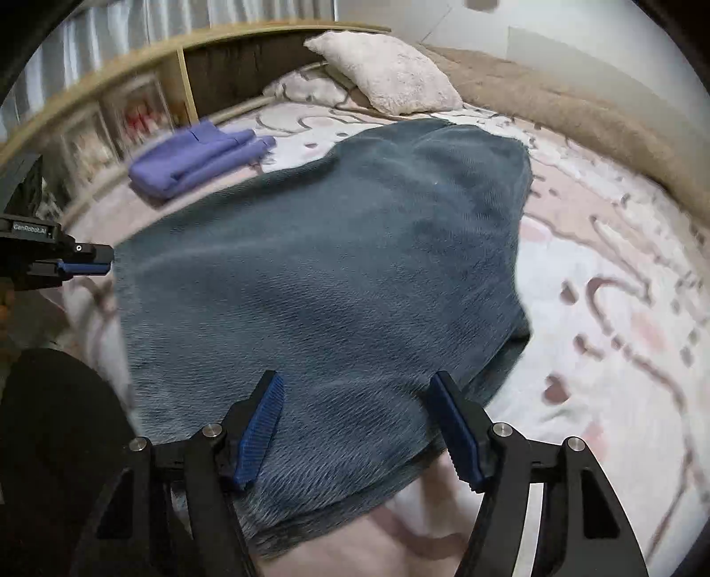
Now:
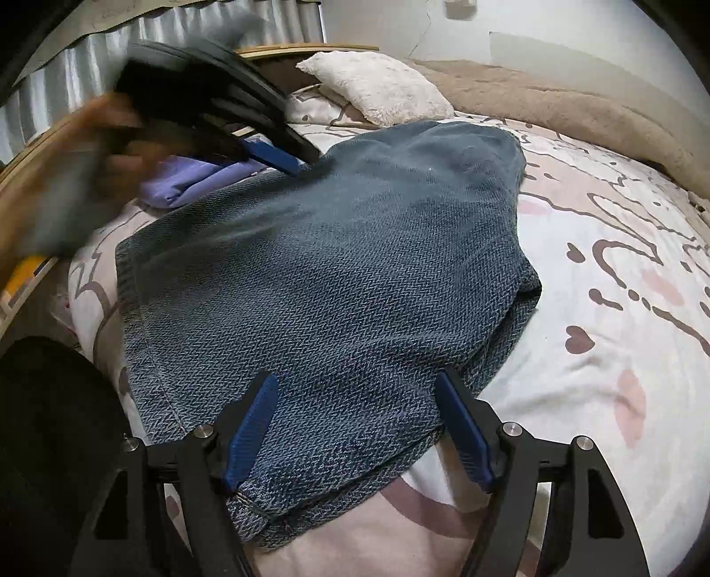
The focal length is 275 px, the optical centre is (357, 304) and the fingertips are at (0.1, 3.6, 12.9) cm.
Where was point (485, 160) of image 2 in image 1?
[492, 180]
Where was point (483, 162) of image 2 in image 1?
[490, 182]
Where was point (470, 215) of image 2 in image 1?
[471, 248]
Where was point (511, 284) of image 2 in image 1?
[504, 332]
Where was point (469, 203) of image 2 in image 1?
[470, 233]
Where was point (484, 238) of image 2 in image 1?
[483, 277]
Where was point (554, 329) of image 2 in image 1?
[535, 377]
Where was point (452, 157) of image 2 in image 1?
[458, 171]
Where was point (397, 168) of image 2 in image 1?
[402, 177]
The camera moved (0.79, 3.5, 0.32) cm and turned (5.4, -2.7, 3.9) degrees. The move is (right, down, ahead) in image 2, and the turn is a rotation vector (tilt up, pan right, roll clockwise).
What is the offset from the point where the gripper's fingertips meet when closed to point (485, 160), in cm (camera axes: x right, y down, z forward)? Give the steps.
Match in image 1: (492, 180)
Lens distortion: too large to triangulate
Estimated depth ≈ 24.6 cm
Right of the camera ≈ 14.1 cm
Down from the camera ≈ -15.7 cm
From the fingertips = (right, down, depth) - fingertips = (14.1, -15.7, 24.6) - (0.1, 3.6, 12.9) = (14.0, -19.3, 11.7) cm
Would closing now pinch that exact spot? no
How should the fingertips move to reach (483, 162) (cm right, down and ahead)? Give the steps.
Match in image 1: (490, 182)
Lens distortion: too large to triangulate
Estimated depth ≈ 24.5 cm
Right of the camera ≈ 13.7 cm
Down from the camera ≈ -15.4 cm
From the fingertips = (right, down, depth) - fingertips = (13.7, -15.4, 24.5) - (0.1, 3.6, 12.9) = (13.6, -19.0, 11.6) cm
Would closing now pinch that exact spot? no
